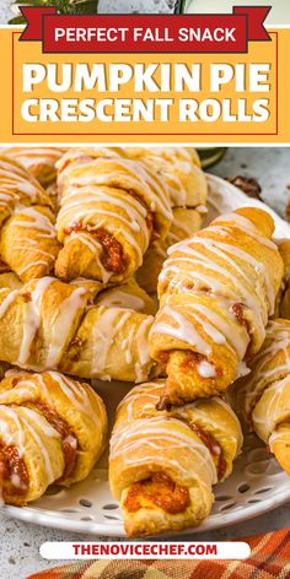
How wide is the baked pastry at column 216, row 303 from the gripper's point of view (metres)? Answer: 0.051 m
